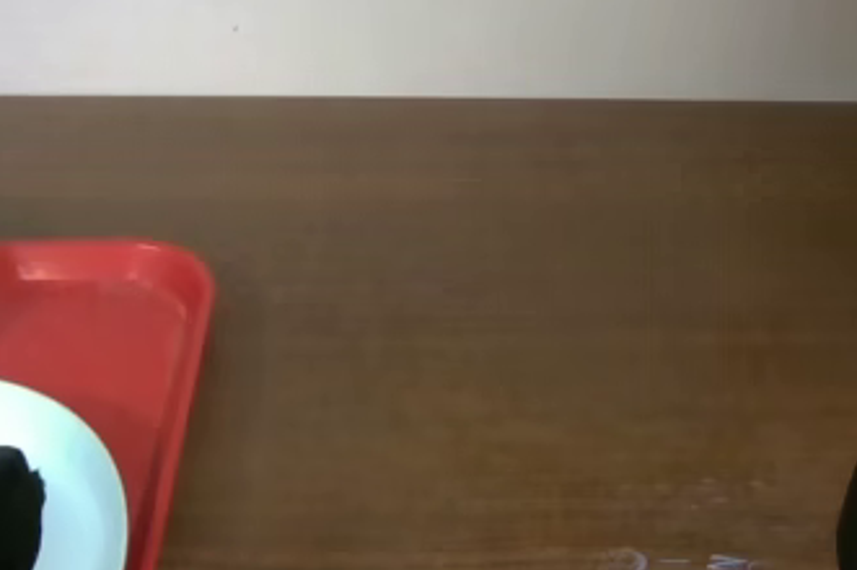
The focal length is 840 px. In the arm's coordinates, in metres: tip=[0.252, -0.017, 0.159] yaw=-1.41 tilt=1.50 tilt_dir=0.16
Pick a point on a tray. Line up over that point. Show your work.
Tray: pixel (66, 317)
Going straight down, the gripper lands: below the image
Error right in the image: about -0.167 m
Error up in the image: about 0.241 m
Image right, in the arm's axes = (cos(yaw), sin(yaw)) = (cos(-1.41), sin(-1.41)) = (0.160, -0.987)
Image up, in the arm's axes = (-sin(yaw), cos(yaw)) = (0.987, 0.160)
Move = error right * image right + error up * image up = -0.167 * (0.160, -0.987) + 0.241 * (0.987, 0.160) = (0.211, 0.203) m
Goal = tip + move = (0.252, -0.017) + (0.211, 0.203) = (0.463, 0.186) m
Length of the move = sqrt(0.211^2 + 0.203^2) = 0.293 m
Lined up already (within 0.02 m)? 0.293 >= 0.02, so no
